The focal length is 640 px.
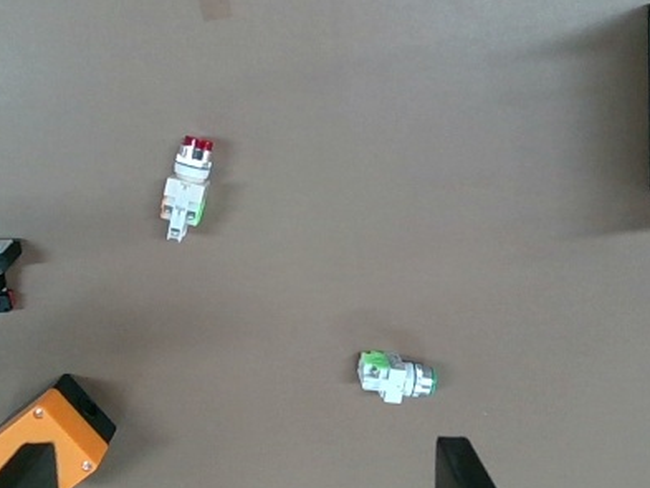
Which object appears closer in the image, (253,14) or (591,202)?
(253,14)

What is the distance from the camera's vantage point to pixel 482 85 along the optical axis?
0.525m

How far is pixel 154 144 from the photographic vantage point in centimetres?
52.0

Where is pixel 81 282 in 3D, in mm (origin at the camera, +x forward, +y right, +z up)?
(544, -210, -33)

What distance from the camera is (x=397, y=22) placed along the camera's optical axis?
509mm

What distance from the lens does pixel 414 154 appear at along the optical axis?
1.756 ft

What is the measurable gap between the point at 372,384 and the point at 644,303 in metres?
0.251

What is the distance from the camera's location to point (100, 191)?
1.726ft

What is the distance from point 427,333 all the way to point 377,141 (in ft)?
0.572

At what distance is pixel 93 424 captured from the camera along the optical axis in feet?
1.791

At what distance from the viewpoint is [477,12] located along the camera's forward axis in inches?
20.12

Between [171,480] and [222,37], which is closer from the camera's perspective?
[222,37]

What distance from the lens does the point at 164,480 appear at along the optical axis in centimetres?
59.1

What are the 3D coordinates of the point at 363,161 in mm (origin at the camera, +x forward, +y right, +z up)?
(534, 31, 69)

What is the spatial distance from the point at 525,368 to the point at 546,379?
0.023 metres

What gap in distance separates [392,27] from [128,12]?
21.2 cm

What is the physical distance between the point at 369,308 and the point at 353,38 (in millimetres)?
228

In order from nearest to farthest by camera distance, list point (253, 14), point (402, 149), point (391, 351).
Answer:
point (253, 14)
point (402, 149)
point (391, 351)

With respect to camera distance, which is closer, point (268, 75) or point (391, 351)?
point (268, 75)

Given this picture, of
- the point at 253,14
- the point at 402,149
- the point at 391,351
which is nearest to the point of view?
the point at 253,14

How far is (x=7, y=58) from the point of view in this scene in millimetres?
496

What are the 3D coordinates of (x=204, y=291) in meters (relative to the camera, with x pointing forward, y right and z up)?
(0.552, -0.105, -0.041)

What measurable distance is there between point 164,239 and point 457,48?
0.947 ft
